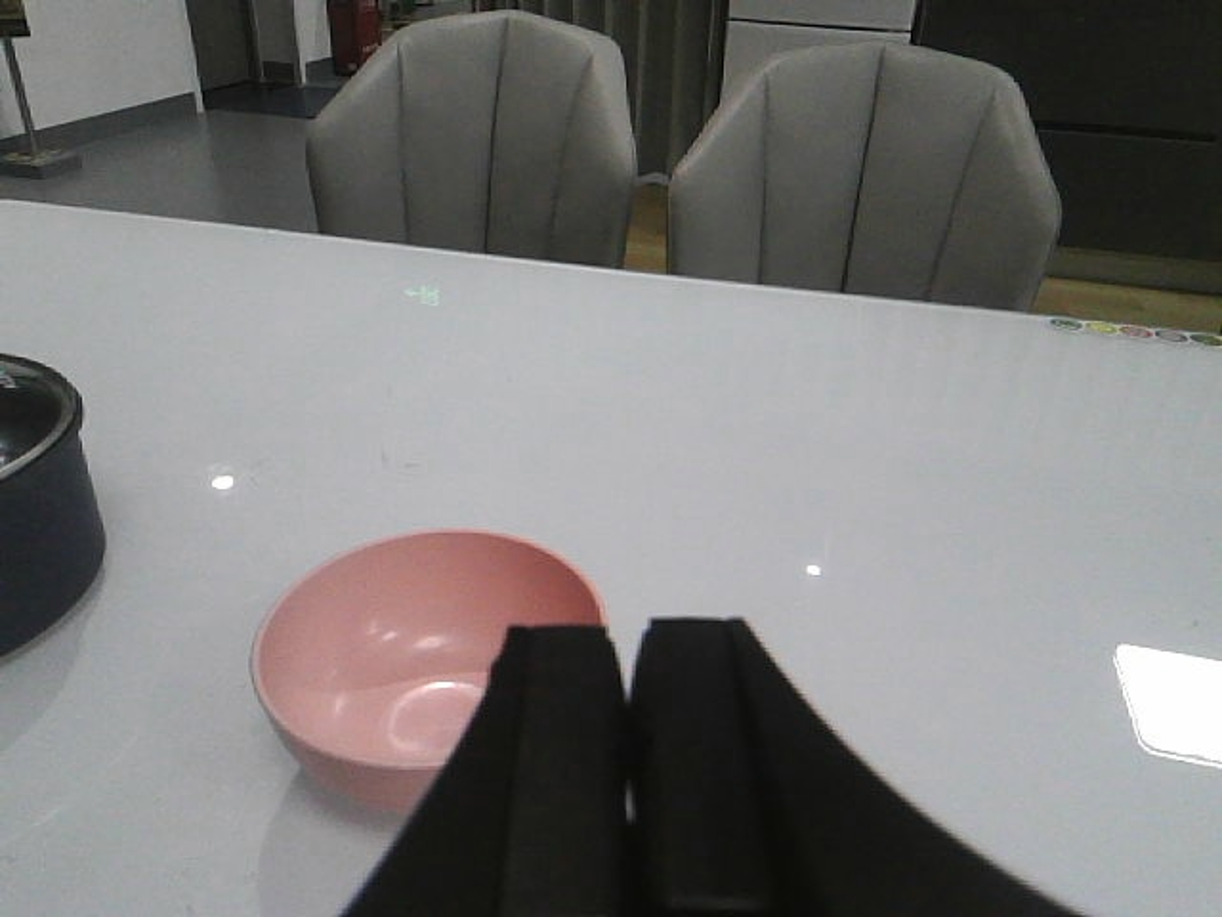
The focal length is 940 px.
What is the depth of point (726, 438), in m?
0.624
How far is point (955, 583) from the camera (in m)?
0.496
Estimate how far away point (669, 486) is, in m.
0.570
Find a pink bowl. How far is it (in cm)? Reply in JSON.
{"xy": [371, 660], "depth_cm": 40.7}
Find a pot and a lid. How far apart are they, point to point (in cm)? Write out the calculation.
Pot: pixel (52, 539), depth ≈ 42.2 cm
Lid: pixel (41, 405), depth ≈ 48.5 cm
Difference in the image plane ≈ 7.5 cm
Depth difference = 48.5 - 42.2 = 6.3 cm
Straight-line distance = √(difference in the image plane² + depth difference²) = √(7.5² + 6.3²) = 9.8 cm
